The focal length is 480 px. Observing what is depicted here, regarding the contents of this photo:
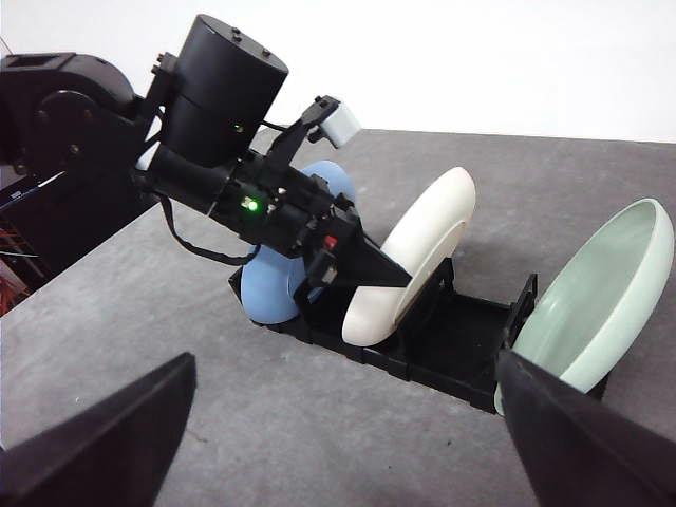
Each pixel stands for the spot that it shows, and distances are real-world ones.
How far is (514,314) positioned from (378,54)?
0.581 meters

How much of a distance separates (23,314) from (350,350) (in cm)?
59.8

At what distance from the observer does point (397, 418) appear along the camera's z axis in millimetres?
452

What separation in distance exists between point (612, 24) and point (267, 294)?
54.4 cm

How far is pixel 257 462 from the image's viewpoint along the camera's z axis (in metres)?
0.456

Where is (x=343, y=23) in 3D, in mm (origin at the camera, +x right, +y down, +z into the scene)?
(-6, -398, 836)

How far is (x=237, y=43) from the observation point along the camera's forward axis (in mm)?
289

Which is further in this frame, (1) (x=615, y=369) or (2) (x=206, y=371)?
(2) (x=206, y=371)

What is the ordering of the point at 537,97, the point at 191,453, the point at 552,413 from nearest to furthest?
the point at 552,413 < the point at 191,453 < the point at 537,97

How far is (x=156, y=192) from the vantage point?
35.3cm

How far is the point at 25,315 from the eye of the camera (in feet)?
2.573

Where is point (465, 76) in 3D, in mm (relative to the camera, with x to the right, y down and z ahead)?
(190, -282, 770)

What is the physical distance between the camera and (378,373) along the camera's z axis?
498mm

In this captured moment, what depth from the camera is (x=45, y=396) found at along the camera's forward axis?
0.616 m

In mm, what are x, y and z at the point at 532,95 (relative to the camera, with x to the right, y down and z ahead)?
(280, -237, 725)

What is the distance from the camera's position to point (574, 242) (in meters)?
0.561

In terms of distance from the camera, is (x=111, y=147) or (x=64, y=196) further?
(x=64, y=196)

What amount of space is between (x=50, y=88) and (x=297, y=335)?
0.360 meters

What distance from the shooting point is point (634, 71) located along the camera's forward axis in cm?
62.4

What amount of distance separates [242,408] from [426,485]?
21.1cm

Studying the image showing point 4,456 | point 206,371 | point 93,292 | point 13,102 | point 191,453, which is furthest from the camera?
point 93,292

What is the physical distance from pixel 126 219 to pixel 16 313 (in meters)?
0.993

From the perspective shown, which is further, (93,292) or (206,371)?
(93,292)
